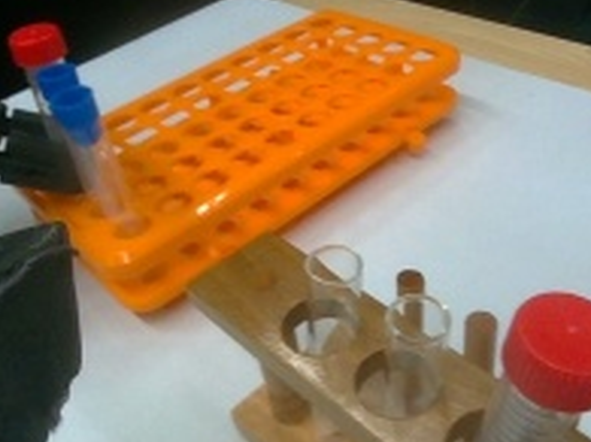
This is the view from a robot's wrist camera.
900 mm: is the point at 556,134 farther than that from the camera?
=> No
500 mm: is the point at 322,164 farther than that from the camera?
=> No
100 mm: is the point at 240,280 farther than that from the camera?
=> Yes
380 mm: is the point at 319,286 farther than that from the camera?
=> No
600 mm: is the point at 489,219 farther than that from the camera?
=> No
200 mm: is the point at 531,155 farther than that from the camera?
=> Yes
